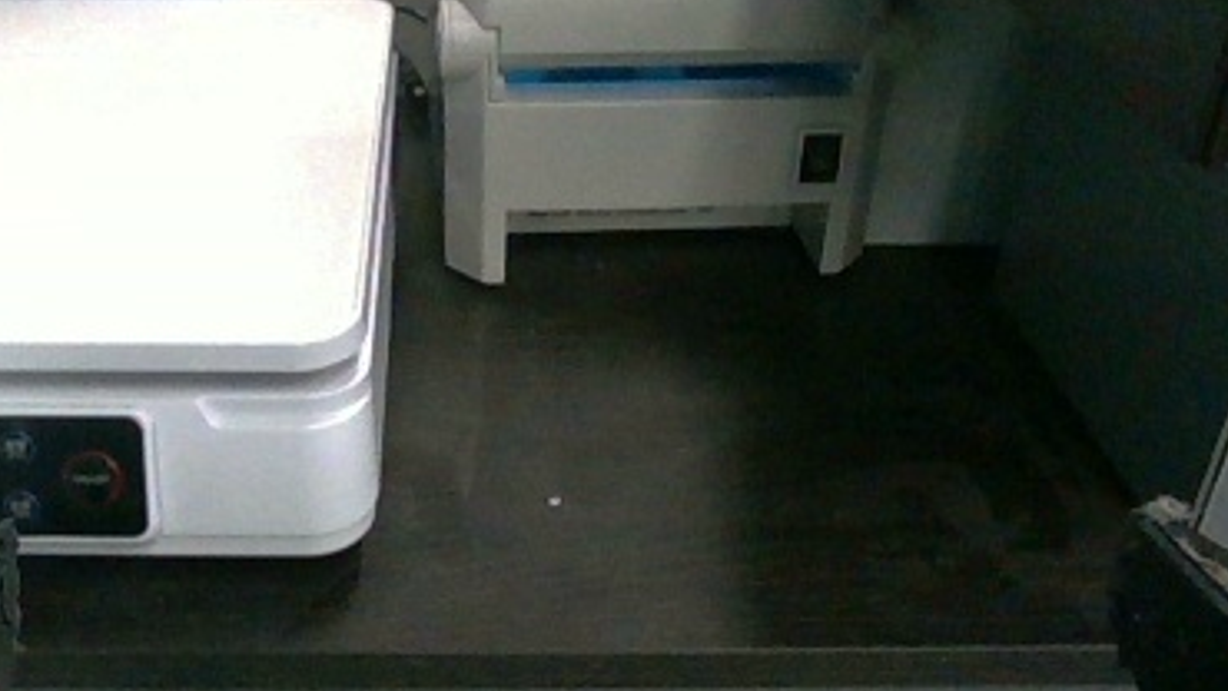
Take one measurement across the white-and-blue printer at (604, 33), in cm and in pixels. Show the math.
Actual size ≈ 16.5 cm
Edge pixels: (439, 38), (880, 25)
Size in pixels = √((880 − 439)² + (38 − 25)²) = 441 px
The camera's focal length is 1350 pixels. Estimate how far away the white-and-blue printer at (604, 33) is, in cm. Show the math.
Depth = focal length × actual size ÷ size in pixels = 1350 × 16.5 ÷ 441 = 50.5 cm
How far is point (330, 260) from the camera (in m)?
0.399
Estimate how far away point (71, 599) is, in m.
0.396
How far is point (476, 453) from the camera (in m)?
0.462
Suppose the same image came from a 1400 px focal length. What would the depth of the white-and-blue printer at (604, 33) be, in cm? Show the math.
Depth = focal length × actual size ÷ size in pixels = 1400 × 16.5 ÷ 441 = 52.4 cm
